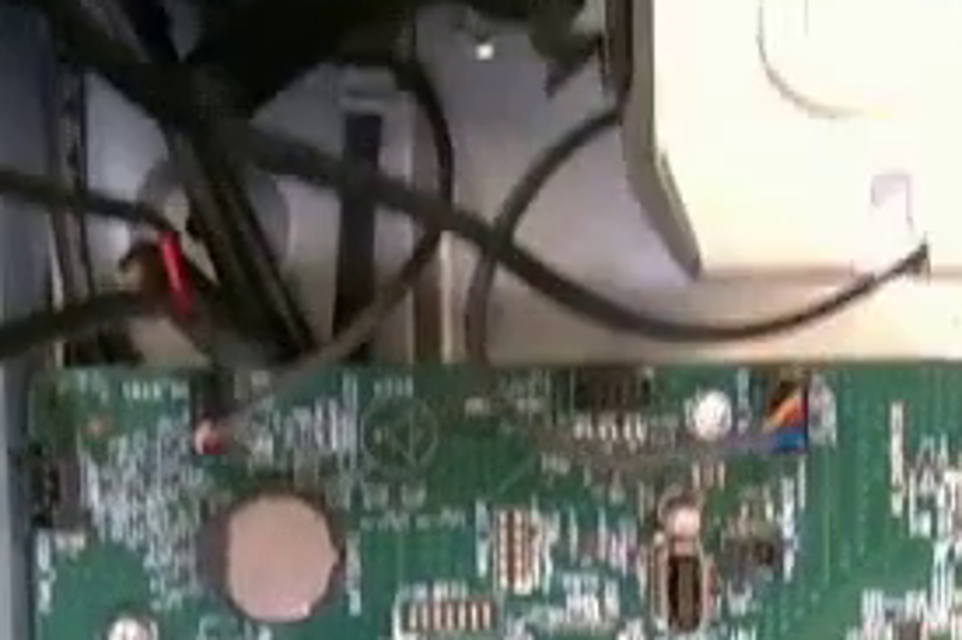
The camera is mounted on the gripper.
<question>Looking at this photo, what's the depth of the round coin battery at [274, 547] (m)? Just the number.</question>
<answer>0.220</answer>
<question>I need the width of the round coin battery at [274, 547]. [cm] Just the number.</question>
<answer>2.2</answer>
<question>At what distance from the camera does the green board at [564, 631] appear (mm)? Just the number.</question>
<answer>227</answer>
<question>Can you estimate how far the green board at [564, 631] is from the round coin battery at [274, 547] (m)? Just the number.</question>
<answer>0.049</answer>
